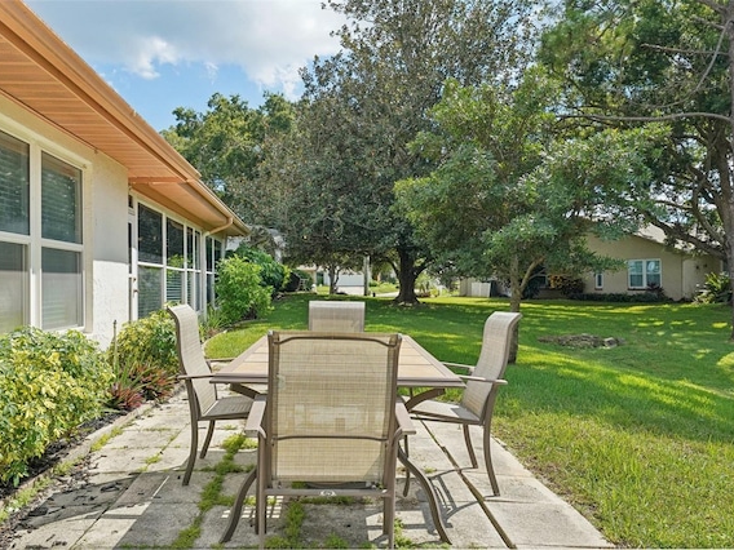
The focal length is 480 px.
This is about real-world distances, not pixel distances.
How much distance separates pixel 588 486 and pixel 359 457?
71.5 inches

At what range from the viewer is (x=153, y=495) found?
9.55 ft

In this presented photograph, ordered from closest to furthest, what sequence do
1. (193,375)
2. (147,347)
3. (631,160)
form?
1. (193,375)
2. (147,347)
3. (631,160)

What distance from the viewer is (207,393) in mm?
3399

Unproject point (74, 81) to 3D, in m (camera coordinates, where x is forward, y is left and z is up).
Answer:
(3.16, 1.96, 1.30)

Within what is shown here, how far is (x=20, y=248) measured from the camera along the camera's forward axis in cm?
385

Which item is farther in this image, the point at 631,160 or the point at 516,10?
the point at 516,10

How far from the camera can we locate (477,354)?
8.20 meters

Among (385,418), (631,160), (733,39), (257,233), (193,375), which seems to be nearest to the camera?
(385,418)

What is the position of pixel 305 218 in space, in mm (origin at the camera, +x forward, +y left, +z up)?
(16837, 2176, 1985)

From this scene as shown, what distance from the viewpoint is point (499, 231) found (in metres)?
7.09

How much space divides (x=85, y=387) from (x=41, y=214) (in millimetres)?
1712

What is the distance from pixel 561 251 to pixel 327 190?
34.0 feet

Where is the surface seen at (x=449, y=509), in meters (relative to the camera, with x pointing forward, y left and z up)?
(2.83, -0.48, -1.38)

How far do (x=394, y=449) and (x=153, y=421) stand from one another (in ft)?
10.5

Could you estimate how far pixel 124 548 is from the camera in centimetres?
230

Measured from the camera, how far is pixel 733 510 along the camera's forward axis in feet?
9.55

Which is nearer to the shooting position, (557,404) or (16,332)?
(16,332)

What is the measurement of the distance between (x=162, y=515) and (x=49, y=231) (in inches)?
116

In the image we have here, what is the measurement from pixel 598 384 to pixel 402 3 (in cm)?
1492

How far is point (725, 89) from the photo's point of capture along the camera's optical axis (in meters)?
13.9

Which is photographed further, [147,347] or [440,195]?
[440,195]

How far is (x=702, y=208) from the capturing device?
2012cm
